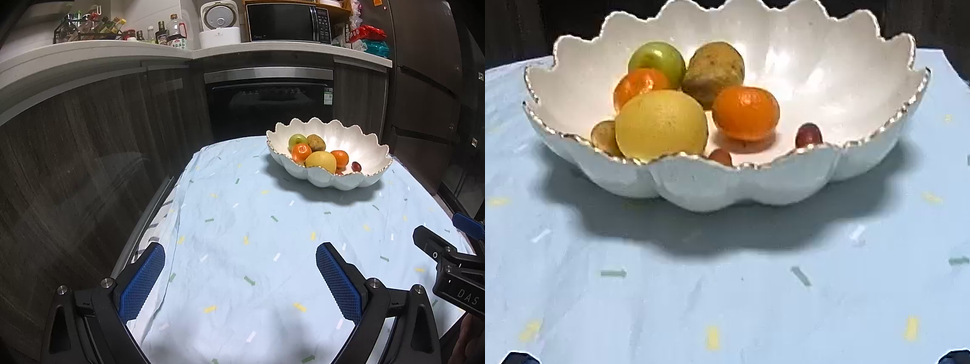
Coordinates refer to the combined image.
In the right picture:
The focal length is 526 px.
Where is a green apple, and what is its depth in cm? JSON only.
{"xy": [656, 60], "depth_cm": 41.0}
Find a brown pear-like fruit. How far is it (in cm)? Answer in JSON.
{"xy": [714, 73], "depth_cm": 40.8}
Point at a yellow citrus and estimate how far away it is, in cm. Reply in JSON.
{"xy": [659, 127], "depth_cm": 31.8}
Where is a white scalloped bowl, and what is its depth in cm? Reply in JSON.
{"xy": [815, 66], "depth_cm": 45.1}
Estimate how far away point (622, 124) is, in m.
0.329
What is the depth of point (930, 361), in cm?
22.7
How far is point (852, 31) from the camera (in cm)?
42.5
